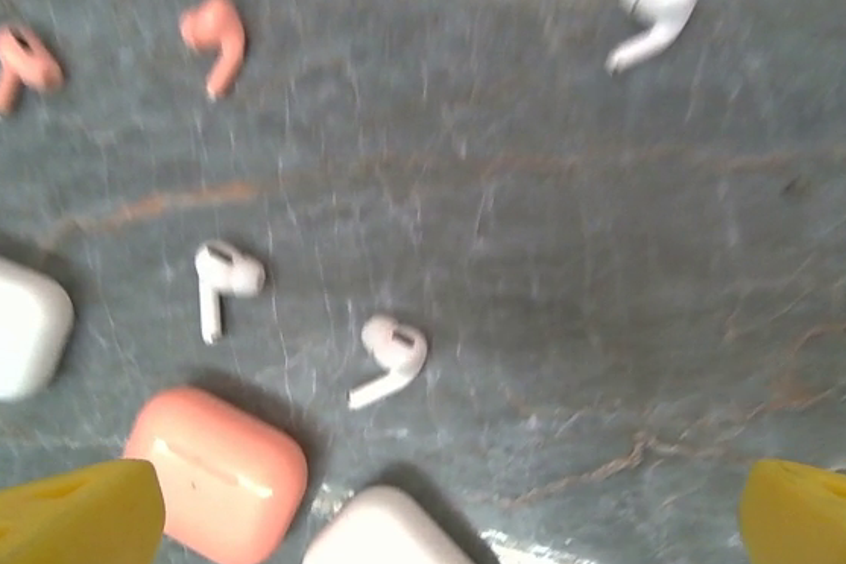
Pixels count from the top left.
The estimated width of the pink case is 0.06m.
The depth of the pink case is 0.18m.
